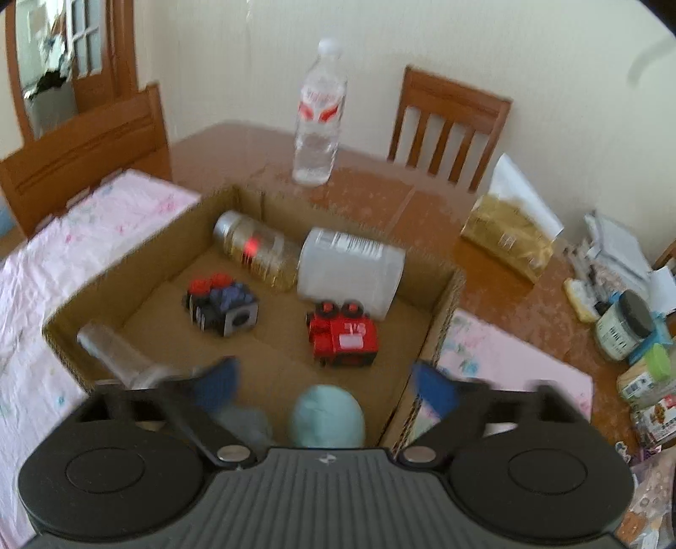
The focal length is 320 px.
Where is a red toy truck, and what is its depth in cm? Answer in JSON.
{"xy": [343, 336], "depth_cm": 23.7}
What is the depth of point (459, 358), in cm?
28.0
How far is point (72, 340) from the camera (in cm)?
19.2
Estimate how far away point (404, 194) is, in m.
0.475
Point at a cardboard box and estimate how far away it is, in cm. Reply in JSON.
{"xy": [137, 296], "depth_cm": 25.3}
